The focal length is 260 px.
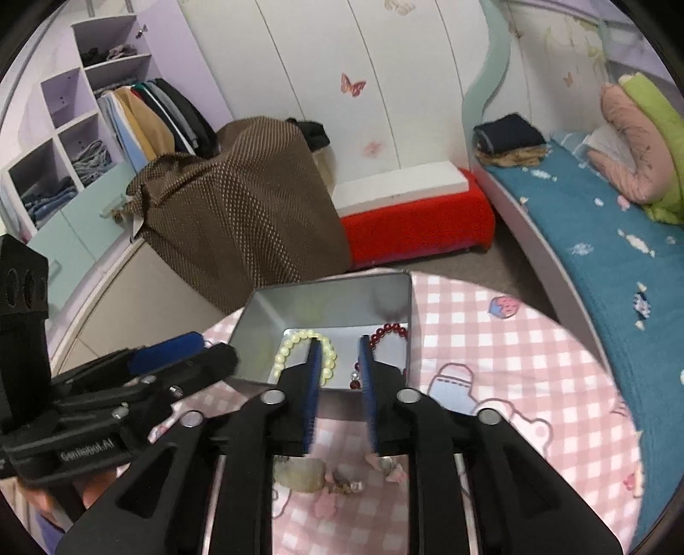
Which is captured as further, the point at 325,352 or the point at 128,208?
the point at 128,208

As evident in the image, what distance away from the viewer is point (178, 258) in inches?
33.87

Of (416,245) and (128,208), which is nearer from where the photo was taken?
(128,208)

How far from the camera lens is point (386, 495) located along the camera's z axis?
0.140 meters

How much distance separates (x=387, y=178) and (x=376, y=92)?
0.453 meters

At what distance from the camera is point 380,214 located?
1108 millimetres

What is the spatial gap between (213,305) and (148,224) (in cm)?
45.5

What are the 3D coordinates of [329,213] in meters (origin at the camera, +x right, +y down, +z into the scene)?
(-0.030, -0.290, 1.063)

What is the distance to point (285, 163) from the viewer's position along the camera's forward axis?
80.4 cm

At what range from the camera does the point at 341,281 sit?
0.212 metres

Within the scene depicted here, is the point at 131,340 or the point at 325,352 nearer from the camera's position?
the point at 325,352

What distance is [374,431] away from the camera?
6.9 cm

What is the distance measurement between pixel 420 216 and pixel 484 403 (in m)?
1.035

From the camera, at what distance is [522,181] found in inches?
31.62

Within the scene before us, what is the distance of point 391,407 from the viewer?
7.5 centimetres

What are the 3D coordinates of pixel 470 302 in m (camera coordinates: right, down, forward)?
(0.127, 0.017, 0.230)

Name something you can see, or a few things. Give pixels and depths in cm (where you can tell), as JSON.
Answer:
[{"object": "clear stone", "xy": [299, 476]}, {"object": "dark red bead bracelet", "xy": [387, 329]}, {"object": "pearl earring", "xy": [354, 375]}, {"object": "open metal tin", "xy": [324, 299], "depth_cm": 23.2}, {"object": "pale green bead bracelet", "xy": [285, 350]}]

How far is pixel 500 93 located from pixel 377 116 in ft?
2.220
